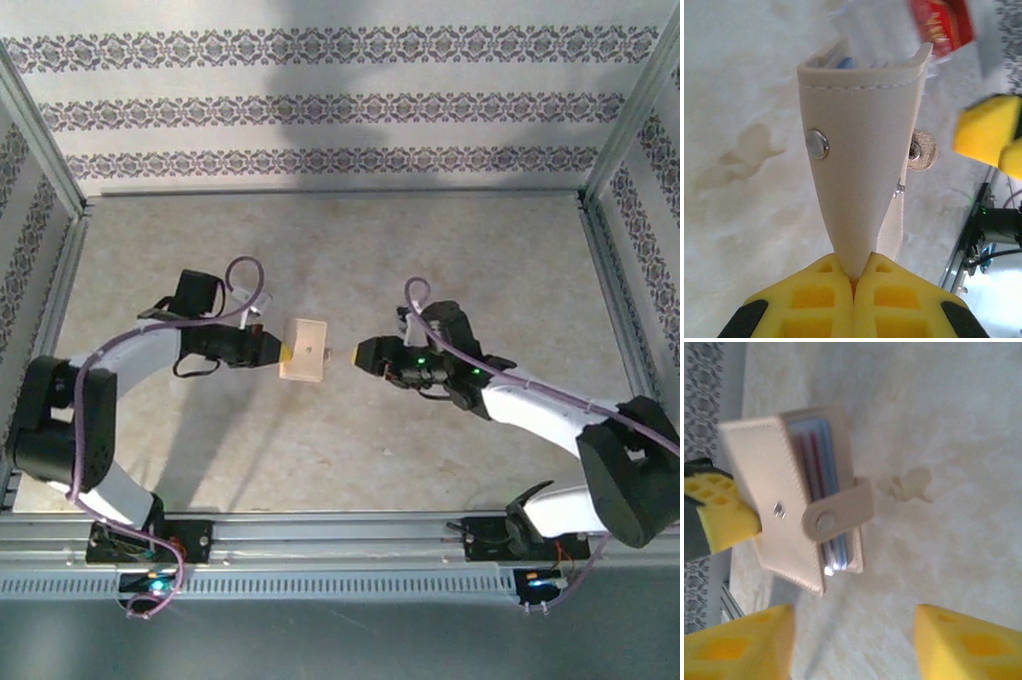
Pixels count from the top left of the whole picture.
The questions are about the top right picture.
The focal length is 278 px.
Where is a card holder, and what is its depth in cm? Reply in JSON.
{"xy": [864, 134], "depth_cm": 6.4}
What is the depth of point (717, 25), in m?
0.160
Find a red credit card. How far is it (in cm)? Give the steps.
Position in the image: (941, 24)
Edge pixels: (917, 31), (969, 12)
Size in pixels = √((969 - 917)² + (31 - 12)²) = 55 px
Real size ≈ 5.7 cm
Distance from the camera = focal length × real size / size in pixels = 278 × 5.7 / 55 = 28.8 cm
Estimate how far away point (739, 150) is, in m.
0.166
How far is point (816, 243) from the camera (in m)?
0.209
